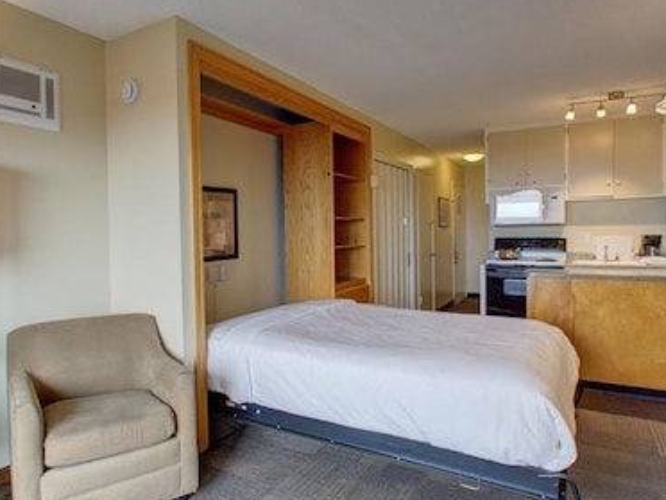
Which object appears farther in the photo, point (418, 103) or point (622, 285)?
point (418, 103)

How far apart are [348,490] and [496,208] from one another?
4.06m

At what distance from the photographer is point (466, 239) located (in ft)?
26.8

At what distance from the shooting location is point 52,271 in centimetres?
255

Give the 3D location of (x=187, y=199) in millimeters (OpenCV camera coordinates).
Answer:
(-842, -288, 2612)

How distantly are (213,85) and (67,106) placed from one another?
114cm

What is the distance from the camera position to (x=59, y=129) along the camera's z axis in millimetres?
2580

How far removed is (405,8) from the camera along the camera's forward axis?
2524 mm

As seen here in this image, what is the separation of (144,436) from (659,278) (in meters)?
3.56

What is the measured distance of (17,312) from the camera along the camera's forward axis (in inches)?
94.3

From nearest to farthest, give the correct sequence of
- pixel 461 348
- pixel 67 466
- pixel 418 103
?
pixel 67 466 → pixel 461 348 → pixel 418 103

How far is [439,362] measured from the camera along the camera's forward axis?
7.14ft

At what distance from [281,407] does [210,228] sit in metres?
1.59

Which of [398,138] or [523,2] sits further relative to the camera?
[398,138]

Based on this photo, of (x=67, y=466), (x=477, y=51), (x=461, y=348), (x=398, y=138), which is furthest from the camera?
(x=398, y=138)

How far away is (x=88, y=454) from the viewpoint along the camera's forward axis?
1.90 meters

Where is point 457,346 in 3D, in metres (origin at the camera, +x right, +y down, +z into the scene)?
(0.64, 0.50, 2.43)

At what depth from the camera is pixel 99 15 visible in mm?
2513

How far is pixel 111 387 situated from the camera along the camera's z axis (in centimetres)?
243

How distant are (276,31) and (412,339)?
6.59 feet

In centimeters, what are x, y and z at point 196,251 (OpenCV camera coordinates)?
(-81, 1, 268)

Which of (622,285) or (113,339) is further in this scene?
(622,285)

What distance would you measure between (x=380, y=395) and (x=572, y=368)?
48.3 inches
